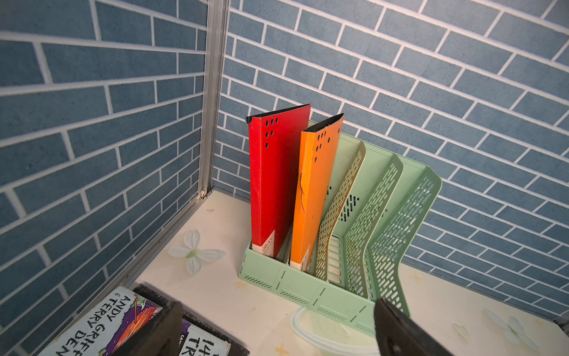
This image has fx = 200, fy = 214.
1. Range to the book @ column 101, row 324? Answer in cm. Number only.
27.4
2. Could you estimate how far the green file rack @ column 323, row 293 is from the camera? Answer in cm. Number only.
37.8
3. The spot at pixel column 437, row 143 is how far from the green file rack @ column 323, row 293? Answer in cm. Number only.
40.2
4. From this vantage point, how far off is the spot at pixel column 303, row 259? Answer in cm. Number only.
38.9
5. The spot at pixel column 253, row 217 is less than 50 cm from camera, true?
yes
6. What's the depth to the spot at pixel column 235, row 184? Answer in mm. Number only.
646
